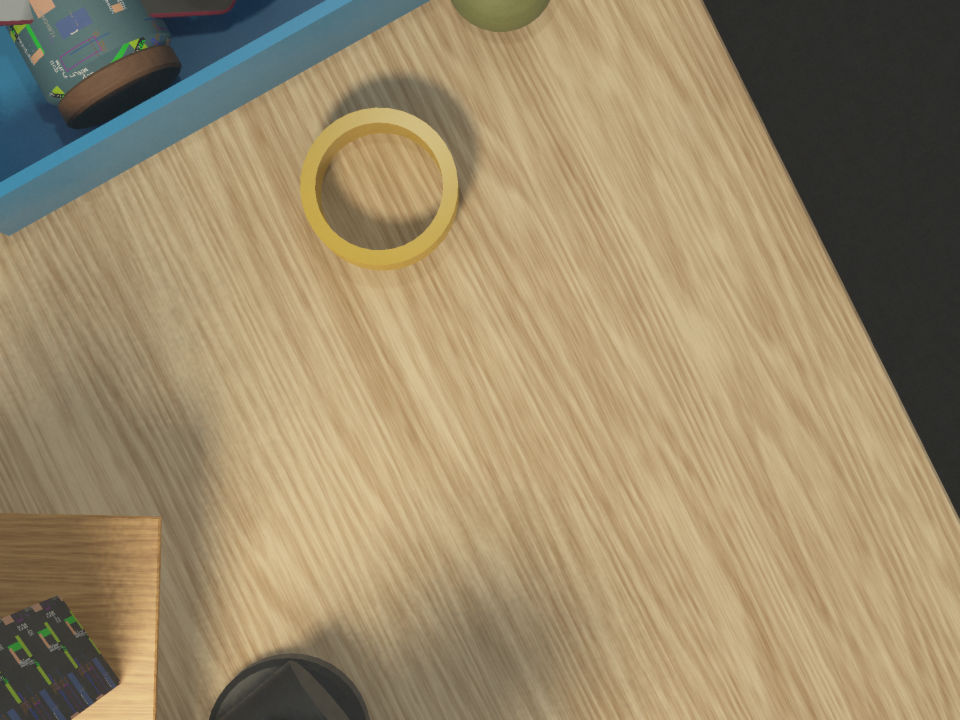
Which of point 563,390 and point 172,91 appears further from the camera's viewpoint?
point 563,390

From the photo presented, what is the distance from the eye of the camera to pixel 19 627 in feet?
3.414

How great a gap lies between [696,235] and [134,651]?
17.06 inches

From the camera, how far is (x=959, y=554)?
4.401 ft

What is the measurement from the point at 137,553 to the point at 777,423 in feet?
1.351

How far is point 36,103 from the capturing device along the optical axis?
4.417 feet

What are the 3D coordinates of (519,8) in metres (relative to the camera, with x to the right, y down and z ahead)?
(0.023, -0.208, 1.296)

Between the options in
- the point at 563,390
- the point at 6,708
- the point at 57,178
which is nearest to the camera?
the point at 6,708

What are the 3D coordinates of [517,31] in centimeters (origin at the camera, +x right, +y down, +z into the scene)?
(2.3, -20.2, 135.0)

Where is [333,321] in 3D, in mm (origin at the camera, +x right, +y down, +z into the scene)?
(-90, -24, 1346)

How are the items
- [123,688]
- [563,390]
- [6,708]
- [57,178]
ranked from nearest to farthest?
[6,708]
[123,688]
[57,178]
[563,390]

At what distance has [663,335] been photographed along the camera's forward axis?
1345mm

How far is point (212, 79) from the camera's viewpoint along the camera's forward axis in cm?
123.1

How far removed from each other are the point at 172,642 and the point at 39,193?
0.938ft

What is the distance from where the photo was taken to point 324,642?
1.340 metres

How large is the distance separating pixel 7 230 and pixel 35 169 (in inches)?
4.34

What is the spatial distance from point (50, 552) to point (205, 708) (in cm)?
21.7

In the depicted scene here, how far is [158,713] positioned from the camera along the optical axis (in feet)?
4.393

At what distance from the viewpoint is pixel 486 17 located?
130.1 centimetres

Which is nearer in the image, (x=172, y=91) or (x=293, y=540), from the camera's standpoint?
(x=172, y=91)

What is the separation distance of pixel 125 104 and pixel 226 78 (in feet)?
0.323

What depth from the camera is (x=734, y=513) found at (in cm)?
134.2

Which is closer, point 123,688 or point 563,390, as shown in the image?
point 123,688
